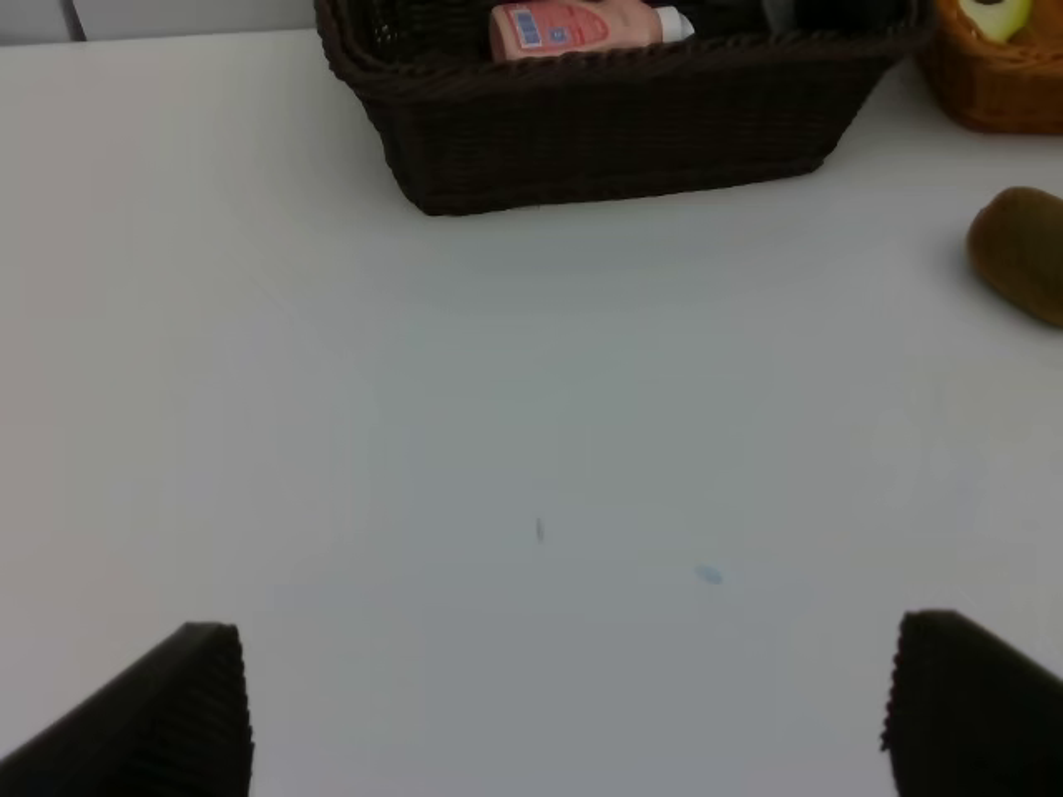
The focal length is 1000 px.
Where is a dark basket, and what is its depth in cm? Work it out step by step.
Pixel: (615, 117)
Opposite edges: (366, 107), (859, 107)
Size in pixels = 859 - 366 = 493 px
Actual size ~ 25.3 cm
Depth = focal length * actual size / size in pixels = 1000 * 25.3 / 493 = 51.3 cm
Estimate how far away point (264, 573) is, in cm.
41.1
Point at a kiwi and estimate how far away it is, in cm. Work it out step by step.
Pixel: (1022, 251)
Opposite edges: (1014, 188), (1014, 306)
Size in pixels = 306 - 188 = 118 px
Actual size ~ 5.9 cm
Depth = focal length * actual size / size in pixels = 1000 * 5.9 / 118 = 50.0 cm
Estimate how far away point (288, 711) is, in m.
0.375
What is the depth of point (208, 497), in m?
0.432
